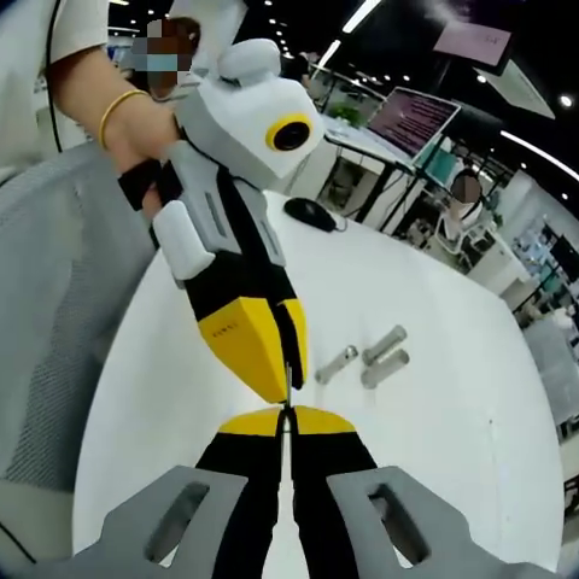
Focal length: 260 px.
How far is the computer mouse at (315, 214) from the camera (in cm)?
51.5
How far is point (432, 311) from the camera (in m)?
0.456
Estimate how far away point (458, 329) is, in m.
0.456
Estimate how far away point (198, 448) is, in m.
0.179
